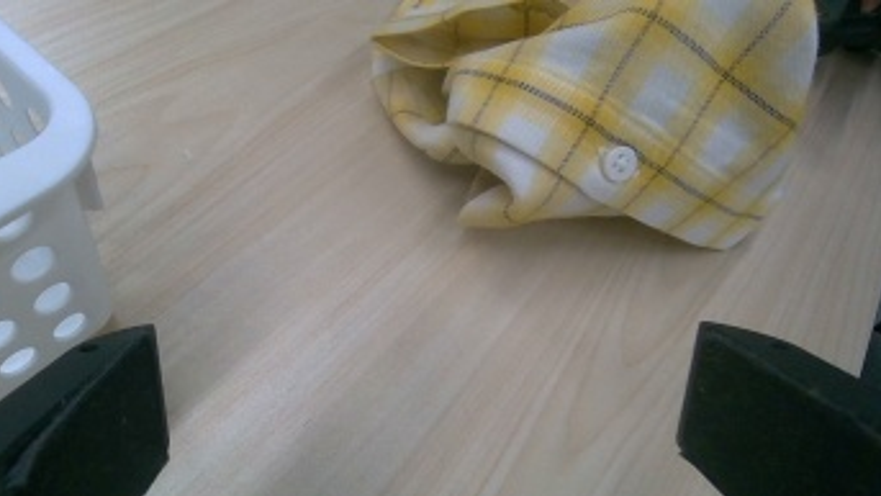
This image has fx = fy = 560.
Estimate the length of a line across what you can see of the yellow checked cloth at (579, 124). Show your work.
Real size ≈ 12.6 cm
Edge pixels: (396, 124), (797, 124)
Size in the image = 797 - 396 = 401 px
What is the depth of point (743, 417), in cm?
8.1
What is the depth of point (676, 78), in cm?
15.4
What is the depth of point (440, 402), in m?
0.17
